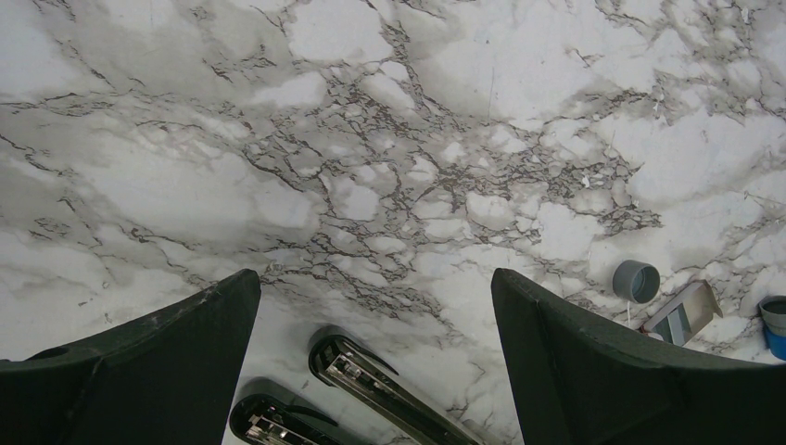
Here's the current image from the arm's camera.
- With 6 centimeters more along my pointing direction, would I still be short of the grey cap located at (637, 277)? Format: JSON
- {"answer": true}
- Please report the left/right offset of the grey cap located at (637, 277) from the gripper. In centimetres, please. Format: JSON Positive means right.
- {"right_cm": 19.4}
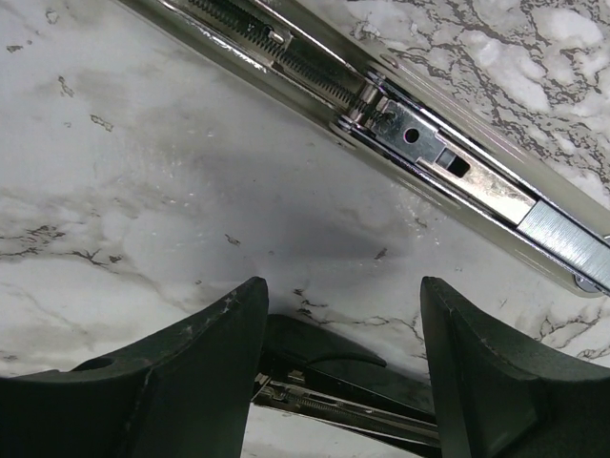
- Please report the left/right offset of the ribbed silvery strip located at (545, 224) from the gripper. In centimetres, please. Format: JSON Positive means right.
- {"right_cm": 6.6}
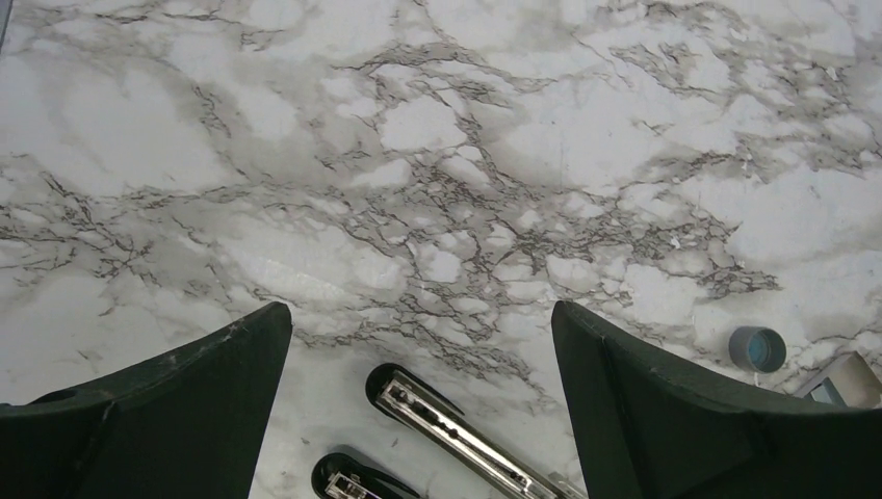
- Please report the left/right offset of the small box located at (847, 385) from the gripper. In centimetres, please. Format: JSON Positive means right.
- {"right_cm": 30.7}
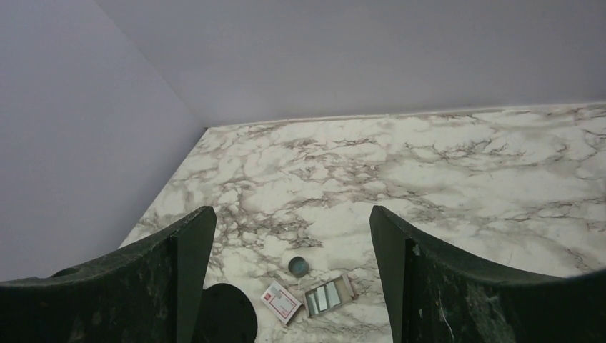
- Please report the left/right offset of the small box located at (279, 299) from the gripper. In centimetres, please. Format: JSON Use signs: + is right.
- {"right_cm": -3.6}
